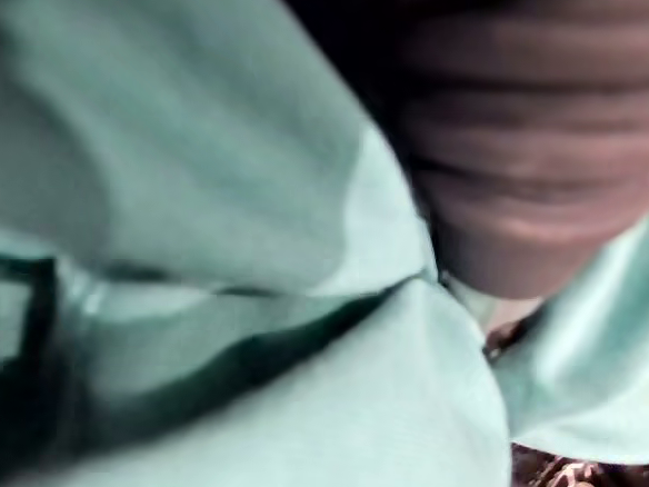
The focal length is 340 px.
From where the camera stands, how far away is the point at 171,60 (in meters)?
0.049

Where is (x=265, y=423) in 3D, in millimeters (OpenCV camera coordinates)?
(-8, 23, 44)

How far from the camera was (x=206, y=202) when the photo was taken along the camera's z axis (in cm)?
5.4

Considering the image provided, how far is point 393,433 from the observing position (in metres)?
0.051

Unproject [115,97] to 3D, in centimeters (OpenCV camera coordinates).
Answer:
(-3.0, -2.1, 5.0)

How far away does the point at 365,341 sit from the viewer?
0.184 feet

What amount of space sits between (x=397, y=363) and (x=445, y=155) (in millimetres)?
35

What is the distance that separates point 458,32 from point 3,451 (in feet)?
0.237

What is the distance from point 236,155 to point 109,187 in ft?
0.062

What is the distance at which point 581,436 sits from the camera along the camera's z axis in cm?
9.5

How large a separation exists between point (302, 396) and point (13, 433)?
0.035m

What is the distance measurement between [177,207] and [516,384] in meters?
0.090

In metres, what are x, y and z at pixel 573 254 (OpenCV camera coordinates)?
(0.046, 0.002, 0.061)

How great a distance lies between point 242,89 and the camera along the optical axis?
2.03 inches

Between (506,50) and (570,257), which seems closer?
(506,50)

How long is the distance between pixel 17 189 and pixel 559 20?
7.1 cm

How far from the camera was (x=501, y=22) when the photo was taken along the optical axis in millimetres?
38

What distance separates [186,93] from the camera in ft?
0.169

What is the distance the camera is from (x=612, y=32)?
3.6cm
